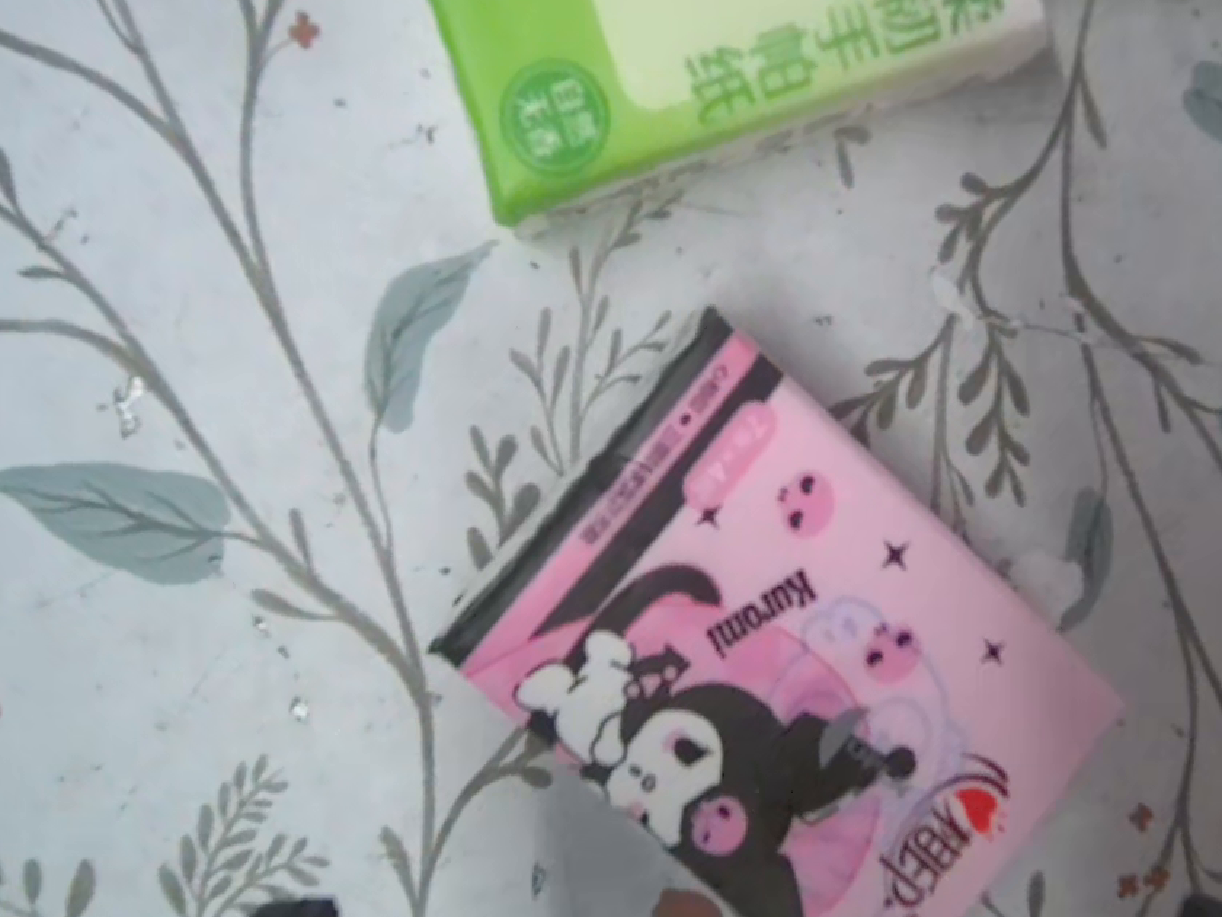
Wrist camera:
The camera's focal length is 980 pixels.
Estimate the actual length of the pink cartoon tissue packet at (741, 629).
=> about 72mm
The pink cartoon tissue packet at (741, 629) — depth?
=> about 120mm
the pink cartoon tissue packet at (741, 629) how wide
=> about 51mm
